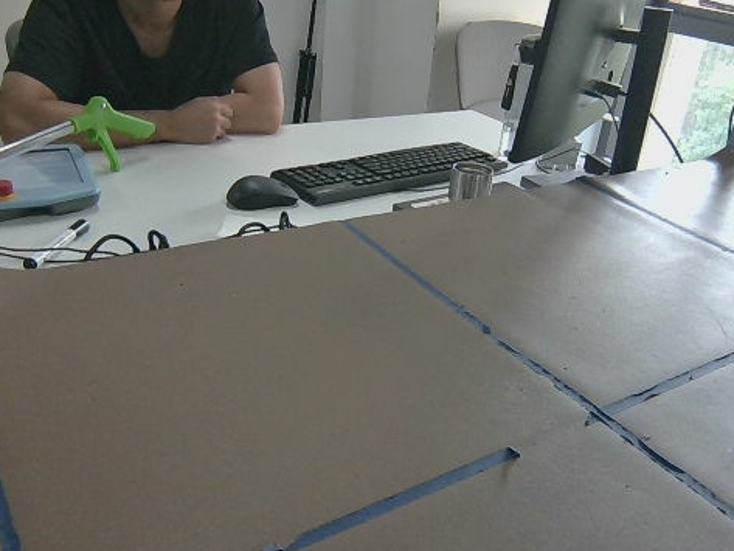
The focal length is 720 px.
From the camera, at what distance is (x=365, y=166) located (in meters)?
1.257

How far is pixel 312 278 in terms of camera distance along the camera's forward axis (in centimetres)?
70.6

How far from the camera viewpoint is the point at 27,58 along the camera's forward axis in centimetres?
124.3

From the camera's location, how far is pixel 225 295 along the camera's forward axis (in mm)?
661

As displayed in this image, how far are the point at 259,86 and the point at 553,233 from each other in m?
0.768

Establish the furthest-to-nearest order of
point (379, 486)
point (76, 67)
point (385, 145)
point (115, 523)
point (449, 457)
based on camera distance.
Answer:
point (385, 145), point (76, 67), point (449, 457), point (379, 486), point (115, 523)

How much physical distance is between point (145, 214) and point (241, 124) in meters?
0.423

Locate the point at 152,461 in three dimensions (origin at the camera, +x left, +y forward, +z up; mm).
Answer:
(136, 462, -119)

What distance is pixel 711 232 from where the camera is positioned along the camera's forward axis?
0.904 metres

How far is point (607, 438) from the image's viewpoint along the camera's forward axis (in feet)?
1.688

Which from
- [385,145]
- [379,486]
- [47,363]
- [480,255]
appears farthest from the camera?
[385,145]

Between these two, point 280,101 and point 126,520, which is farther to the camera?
point 280,101

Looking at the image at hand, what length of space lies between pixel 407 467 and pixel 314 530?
3.17 inches

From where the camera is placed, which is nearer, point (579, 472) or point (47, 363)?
point (579, 472)

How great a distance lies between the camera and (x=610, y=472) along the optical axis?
0.482 meters

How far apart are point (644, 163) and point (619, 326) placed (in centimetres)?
57.1

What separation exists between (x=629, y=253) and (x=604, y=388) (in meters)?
0.297

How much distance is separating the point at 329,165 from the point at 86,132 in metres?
0.393

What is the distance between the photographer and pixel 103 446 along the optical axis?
18.61 inches

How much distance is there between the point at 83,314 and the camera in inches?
24.22

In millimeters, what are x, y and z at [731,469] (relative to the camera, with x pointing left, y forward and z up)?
(-257, 493, -137)

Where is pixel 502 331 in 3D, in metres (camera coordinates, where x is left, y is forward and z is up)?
(-0.121, 0.641, -0.050)

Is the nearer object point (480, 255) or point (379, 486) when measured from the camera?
point (379, 486)
